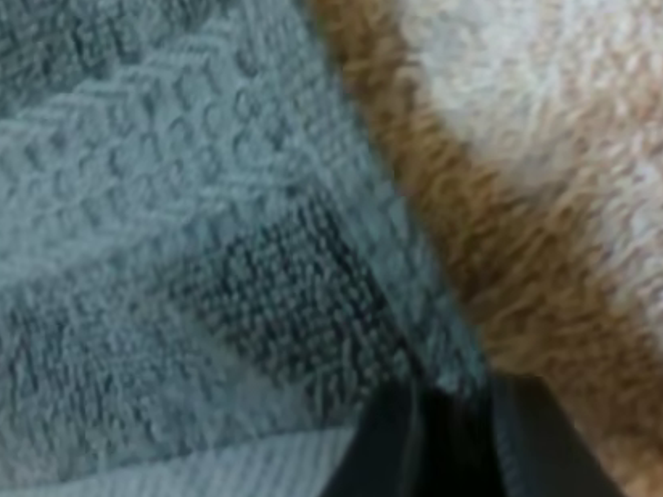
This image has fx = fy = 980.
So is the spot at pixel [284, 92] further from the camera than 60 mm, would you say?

yes

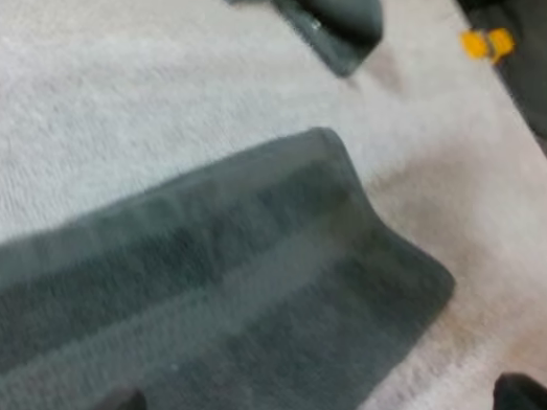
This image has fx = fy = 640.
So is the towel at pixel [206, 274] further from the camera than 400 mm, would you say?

no

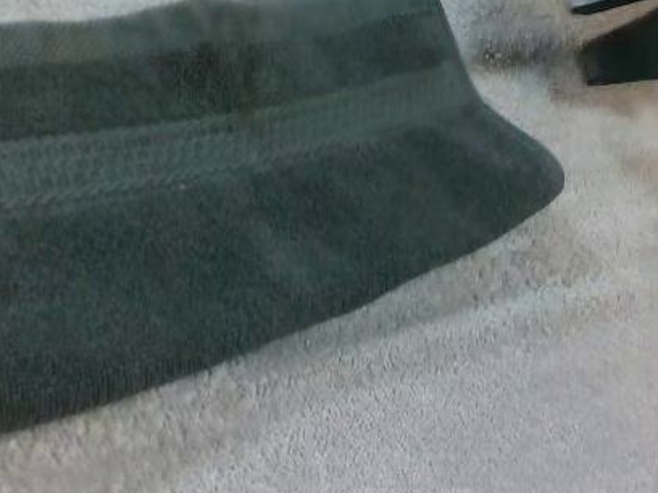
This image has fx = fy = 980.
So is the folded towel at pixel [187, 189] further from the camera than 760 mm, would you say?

no

